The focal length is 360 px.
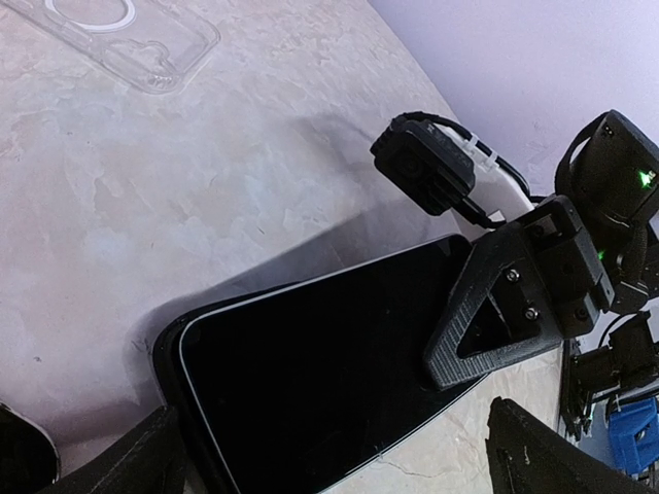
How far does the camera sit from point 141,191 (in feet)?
0.41

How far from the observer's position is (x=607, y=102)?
0.44 metres

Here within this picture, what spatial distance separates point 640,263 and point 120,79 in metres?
0.30

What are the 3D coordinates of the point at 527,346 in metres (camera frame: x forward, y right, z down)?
(0.147, 0.091, 0.045)

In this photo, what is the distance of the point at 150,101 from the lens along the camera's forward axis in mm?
145

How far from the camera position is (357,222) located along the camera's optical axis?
0.701ft

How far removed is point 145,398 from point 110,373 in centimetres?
1.4

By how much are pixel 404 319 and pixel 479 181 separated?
0.09m

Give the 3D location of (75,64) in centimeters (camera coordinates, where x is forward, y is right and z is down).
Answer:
(12.1, -11.5, -8.3)

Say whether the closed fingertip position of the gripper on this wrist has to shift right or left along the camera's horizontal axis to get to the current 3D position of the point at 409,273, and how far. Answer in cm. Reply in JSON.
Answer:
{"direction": "right", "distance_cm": 3.2}

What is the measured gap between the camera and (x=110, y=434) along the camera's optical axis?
8.4 cm

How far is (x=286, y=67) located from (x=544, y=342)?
0.24 m

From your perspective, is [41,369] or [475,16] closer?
[41,369]

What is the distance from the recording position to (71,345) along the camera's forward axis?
8.7cm

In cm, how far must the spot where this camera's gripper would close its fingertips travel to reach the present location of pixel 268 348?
3.4

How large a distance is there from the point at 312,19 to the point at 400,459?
37.8cm

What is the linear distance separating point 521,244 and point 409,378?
0.279ft

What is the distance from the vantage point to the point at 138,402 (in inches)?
3.72

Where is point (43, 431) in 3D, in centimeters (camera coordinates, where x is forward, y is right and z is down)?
(7.0, -8.0, 5.1)

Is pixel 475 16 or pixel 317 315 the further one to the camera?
pixel 475 16

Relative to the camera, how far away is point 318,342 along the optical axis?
121 mm

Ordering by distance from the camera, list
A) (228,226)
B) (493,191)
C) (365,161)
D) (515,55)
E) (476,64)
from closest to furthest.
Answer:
1. (228,226)
2. (493,191)
3. (365,161)
4. (515,55)
5. (476,64)

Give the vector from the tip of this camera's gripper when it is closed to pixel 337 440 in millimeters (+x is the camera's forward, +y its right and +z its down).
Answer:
(15, 1, 14)

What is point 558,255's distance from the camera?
0.15 meters

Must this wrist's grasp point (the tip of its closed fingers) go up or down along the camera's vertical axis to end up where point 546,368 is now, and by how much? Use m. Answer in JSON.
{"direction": "down", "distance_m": 0.091}

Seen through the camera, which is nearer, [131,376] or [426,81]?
[131,376]

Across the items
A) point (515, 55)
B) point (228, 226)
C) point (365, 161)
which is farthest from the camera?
point (515, 55)
